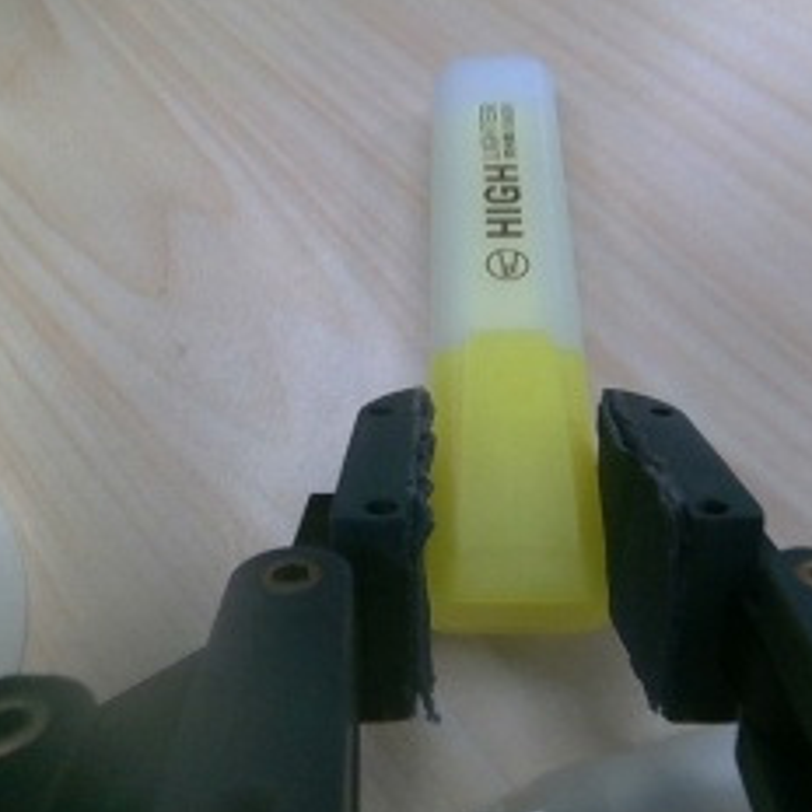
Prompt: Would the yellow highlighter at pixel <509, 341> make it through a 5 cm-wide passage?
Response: yes

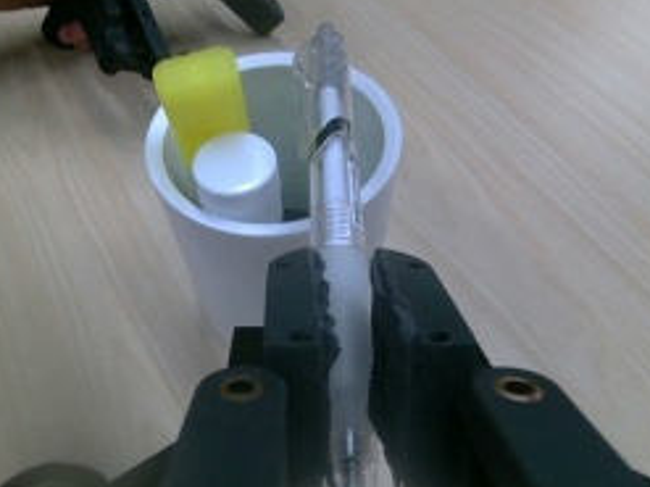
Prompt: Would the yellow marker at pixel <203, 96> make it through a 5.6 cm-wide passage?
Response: yes

